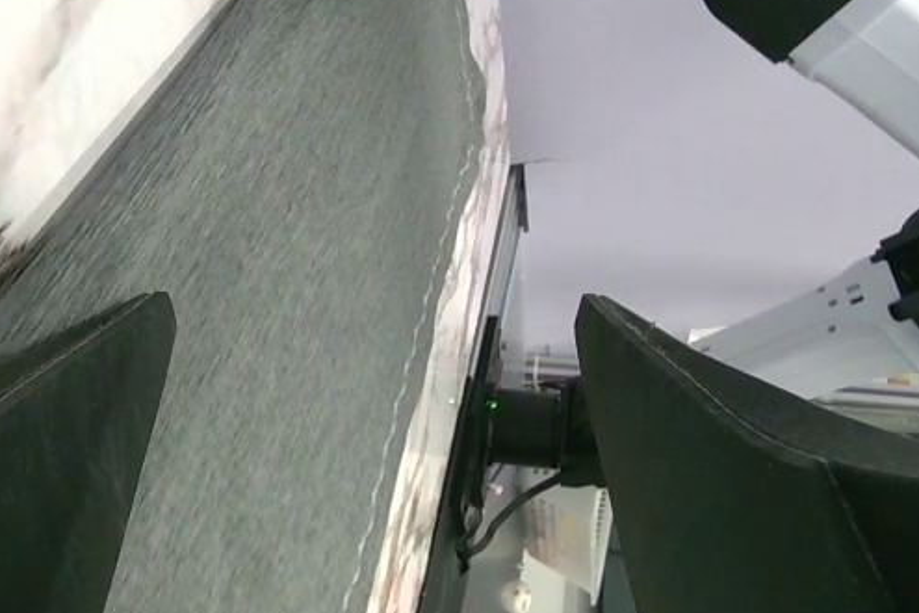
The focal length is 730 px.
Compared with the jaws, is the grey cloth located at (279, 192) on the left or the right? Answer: left
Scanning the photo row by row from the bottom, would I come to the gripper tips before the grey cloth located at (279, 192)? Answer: yes
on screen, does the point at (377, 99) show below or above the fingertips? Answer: above
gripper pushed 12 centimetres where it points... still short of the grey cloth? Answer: no
